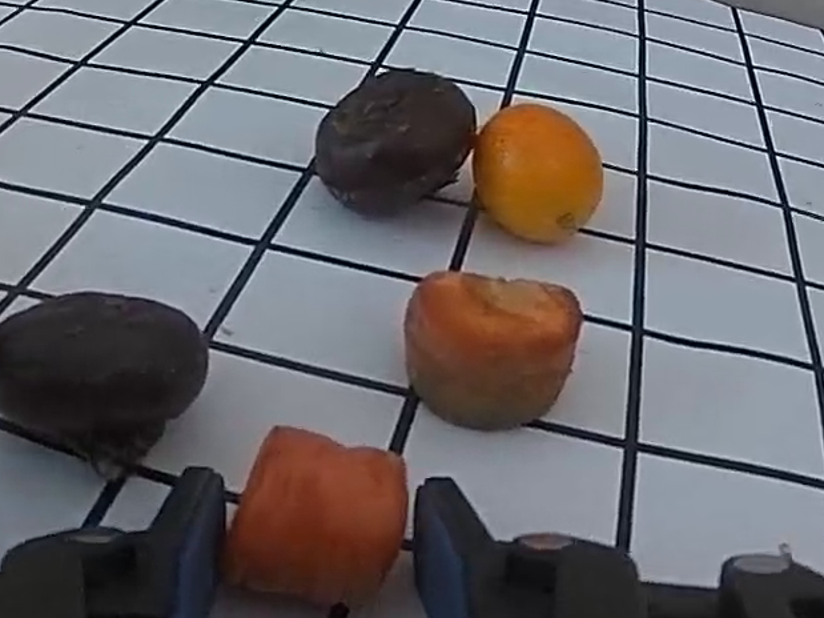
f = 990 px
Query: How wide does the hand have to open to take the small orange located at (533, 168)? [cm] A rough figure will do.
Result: 3
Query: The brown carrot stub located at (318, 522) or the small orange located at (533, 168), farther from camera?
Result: small orange
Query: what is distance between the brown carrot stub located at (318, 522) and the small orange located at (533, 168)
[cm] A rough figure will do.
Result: 13
